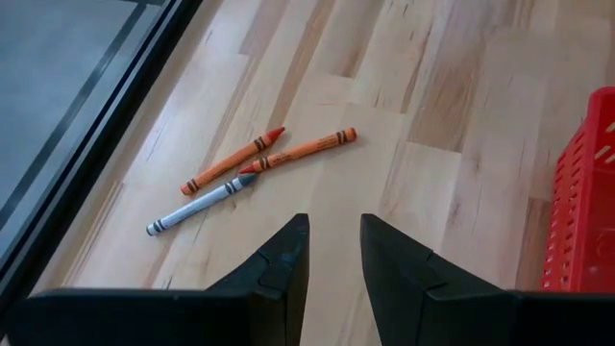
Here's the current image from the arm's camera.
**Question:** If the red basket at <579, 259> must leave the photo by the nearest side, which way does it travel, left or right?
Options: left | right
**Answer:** right

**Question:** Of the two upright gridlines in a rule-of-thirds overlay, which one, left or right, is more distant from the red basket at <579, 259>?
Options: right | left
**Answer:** left

